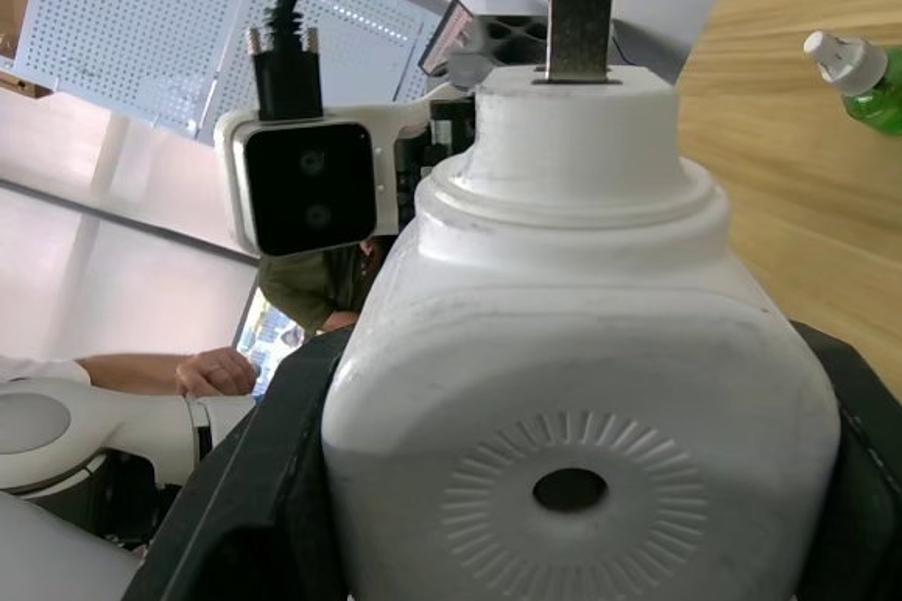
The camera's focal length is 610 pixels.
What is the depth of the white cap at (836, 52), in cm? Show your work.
True span ≈ 4.5 cm
Edges: (811, 35), (877, 81)
Span in the image = √((877 − 811)² + (81 − 35)²) = 80 px
Distance = focal length × true span / span in the image = 610 × 4.5 / 80 = 34.3 cm
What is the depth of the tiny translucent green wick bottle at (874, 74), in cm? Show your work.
True span ≈ 4.3 cm
Edges: (866, 124), (879, 47)
Span in the image = √((879 − 866)² + (124 − 47)²) = 78 px
Distance = focal length × true span / span in the image = 610 × 4.3 / 78 = 33.6 cm
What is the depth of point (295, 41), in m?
0.17
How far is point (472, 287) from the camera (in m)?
0.06
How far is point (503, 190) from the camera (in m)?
0.07
